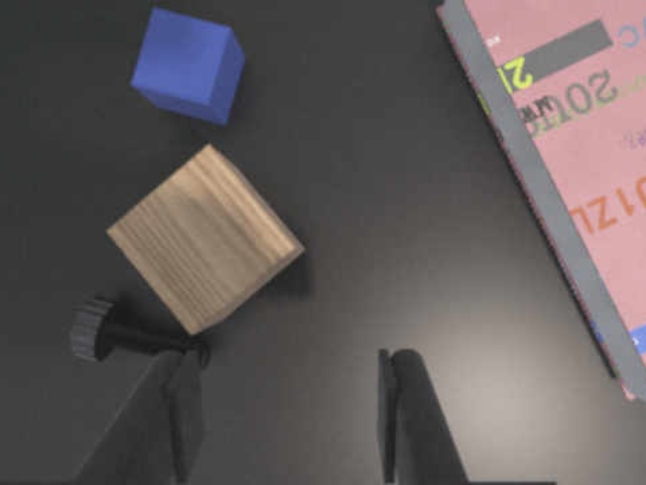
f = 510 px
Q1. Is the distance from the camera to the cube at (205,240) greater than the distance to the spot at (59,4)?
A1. no

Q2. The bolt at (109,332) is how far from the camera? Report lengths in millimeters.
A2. 196

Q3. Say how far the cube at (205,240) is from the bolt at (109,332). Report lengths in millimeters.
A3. 63

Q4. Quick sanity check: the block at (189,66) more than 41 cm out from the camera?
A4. no

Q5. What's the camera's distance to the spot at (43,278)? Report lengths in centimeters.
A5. 21.4

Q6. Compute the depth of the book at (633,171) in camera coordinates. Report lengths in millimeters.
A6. 177

